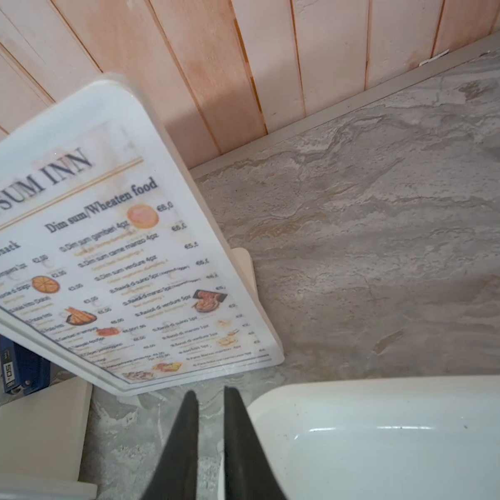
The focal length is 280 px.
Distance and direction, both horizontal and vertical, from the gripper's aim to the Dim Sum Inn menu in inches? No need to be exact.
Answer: left by 3, up by 1
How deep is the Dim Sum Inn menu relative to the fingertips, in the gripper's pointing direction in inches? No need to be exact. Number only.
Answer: 3
